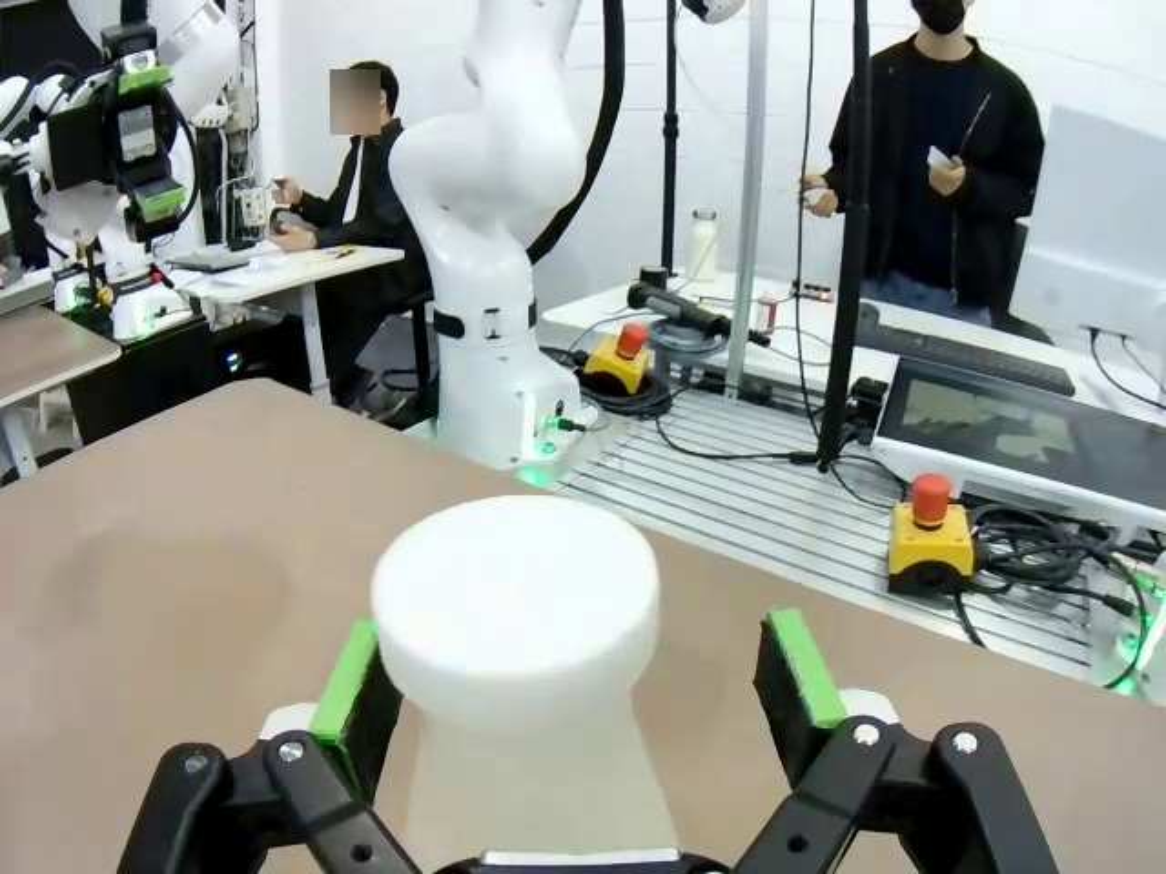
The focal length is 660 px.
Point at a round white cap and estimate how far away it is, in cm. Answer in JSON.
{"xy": [516, 605], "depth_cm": 10.8}
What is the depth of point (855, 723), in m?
0.098
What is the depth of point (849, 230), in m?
0.565
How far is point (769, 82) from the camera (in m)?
2.140
